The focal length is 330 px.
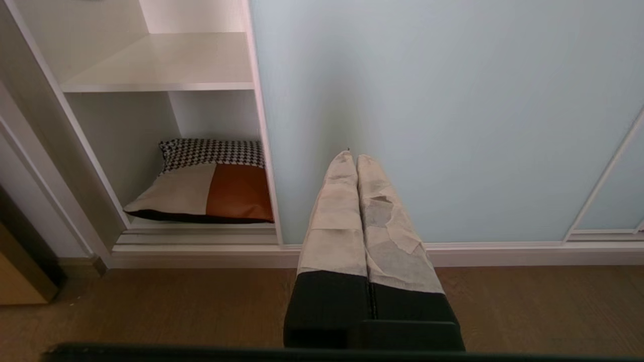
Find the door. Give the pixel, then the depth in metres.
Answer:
[452,100], 0.676 metres

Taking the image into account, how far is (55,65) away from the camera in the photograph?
2.430 ft

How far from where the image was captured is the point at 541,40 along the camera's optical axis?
60.6 centimetres

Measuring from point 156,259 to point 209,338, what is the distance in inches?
11.76

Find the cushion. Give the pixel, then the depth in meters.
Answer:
[207, 186], 0.958 meters

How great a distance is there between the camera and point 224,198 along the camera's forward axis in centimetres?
94.1

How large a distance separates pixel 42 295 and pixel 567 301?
1.405 m

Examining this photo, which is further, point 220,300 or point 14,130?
point 220,300

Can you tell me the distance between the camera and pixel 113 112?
3.051 ft

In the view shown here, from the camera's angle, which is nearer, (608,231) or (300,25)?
(300,25)

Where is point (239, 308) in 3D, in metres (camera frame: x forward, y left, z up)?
(0.862, 0.226, -0.347)

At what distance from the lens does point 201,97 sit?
4.104ft

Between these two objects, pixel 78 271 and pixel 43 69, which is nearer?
pixel 43 69

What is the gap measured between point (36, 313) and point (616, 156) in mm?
1518

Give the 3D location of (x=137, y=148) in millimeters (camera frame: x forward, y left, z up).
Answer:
(1040, 598, 94)

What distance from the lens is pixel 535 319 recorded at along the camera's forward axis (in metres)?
0.834

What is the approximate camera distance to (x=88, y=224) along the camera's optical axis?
0.859 m

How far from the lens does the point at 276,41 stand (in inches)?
23.77

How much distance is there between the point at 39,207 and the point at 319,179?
0.704m
